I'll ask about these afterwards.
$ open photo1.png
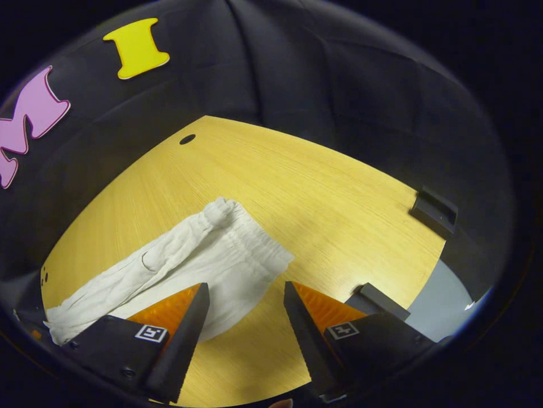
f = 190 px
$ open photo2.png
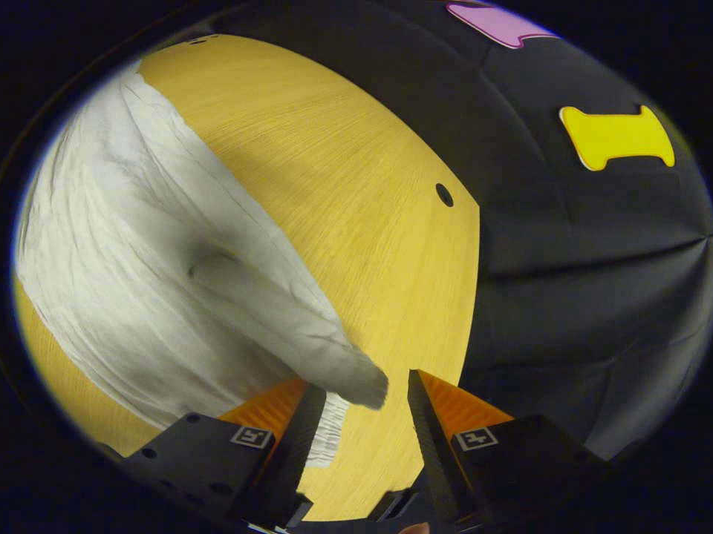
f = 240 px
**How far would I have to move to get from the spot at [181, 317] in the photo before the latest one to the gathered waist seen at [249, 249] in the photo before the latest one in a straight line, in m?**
0.126 m

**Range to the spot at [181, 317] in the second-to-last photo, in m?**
0.078 m

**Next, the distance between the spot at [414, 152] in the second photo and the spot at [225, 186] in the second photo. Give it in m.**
0.374 m

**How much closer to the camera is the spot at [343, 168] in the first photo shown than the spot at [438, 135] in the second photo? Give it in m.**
0.132 m

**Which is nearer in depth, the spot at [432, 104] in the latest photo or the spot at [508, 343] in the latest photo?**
the spot at [432, 104] in the latest photo

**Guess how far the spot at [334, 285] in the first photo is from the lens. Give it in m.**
0.163 m

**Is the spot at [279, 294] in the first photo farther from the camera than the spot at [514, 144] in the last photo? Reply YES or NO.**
NO

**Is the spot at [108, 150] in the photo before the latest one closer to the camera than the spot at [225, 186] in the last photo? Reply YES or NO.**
NO

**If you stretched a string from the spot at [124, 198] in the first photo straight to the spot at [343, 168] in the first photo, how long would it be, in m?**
0.498 m

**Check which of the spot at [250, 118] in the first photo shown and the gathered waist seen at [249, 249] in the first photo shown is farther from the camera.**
the spot at [250, 118] in the first photo shown

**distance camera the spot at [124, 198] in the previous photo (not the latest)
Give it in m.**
0.353 m

